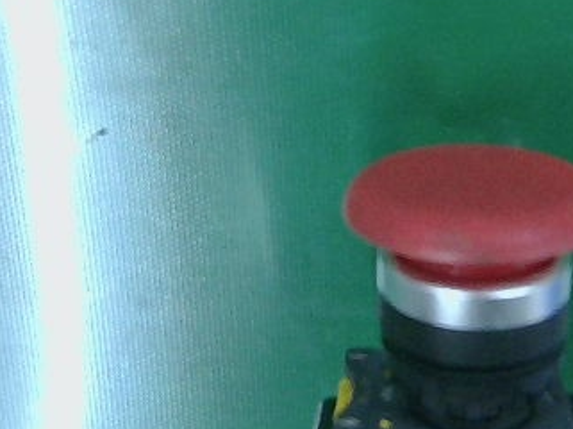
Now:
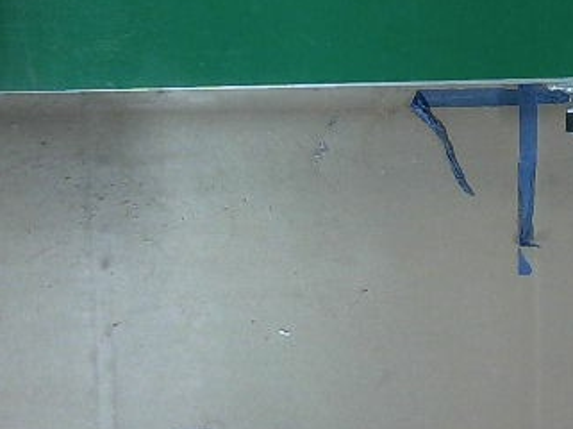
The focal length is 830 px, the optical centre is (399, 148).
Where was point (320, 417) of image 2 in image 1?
out of view
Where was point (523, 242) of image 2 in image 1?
out of view
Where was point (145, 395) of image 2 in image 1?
out of view
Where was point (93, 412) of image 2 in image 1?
out of view
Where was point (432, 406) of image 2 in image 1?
out of view
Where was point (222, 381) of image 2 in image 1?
out of view
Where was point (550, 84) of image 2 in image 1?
out of view
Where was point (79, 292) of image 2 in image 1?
out of view
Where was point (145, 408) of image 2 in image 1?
out of view
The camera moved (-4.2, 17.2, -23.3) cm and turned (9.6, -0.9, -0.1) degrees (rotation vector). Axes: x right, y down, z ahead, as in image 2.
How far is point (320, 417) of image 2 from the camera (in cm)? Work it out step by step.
In image 1: out of view, so can't triangulate
Depth by eye ≈ 48.5 cm
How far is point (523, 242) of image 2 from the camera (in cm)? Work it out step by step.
In image 1: out of view, so can't triangulate
Depth by eye ≈ 47.5 cm
